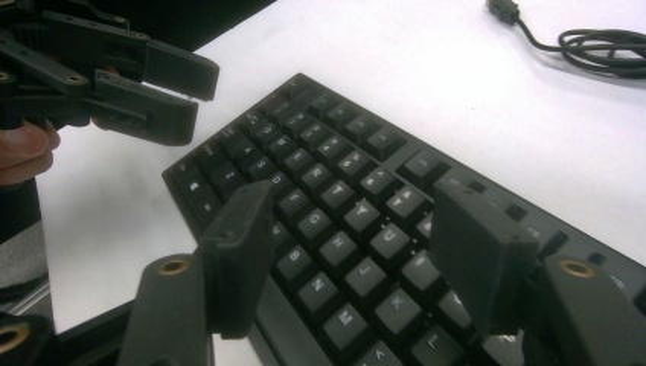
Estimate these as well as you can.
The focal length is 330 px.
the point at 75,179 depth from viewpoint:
11 inches
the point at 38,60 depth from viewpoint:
6 inches
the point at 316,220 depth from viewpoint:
6 inches
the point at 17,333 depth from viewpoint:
2 inches
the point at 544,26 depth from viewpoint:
9 inches
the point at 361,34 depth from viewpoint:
12 inches
